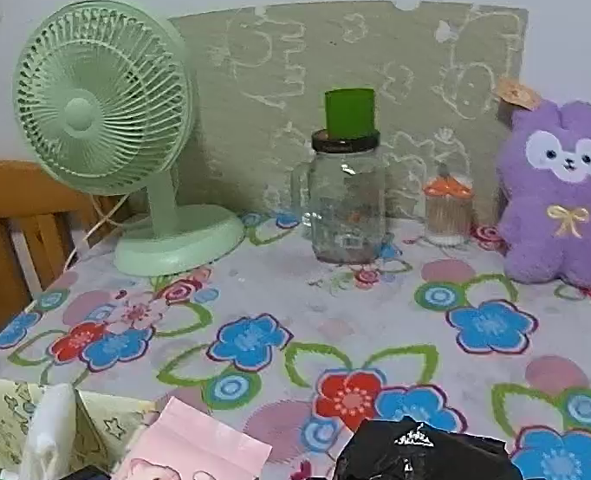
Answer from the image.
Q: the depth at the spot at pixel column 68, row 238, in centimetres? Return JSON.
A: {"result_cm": 87.3}
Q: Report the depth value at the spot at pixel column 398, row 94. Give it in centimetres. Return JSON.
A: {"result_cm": 63.6}
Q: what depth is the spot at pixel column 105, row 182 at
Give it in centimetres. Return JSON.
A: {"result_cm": 55.7}
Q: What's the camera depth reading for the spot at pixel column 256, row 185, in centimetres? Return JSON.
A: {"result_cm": 74.7}
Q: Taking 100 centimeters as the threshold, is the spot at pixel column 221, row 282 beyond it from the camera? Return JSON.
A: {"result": false}
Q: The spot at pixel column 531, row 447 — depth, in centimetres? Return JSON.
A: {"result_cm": 32.0}
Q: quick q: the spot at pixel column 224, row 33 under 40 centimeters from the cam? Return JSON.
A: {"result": false}
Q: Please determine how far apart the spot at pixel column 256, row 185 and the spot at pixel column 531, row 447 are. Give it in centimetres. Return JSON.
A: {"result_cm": 52.5}
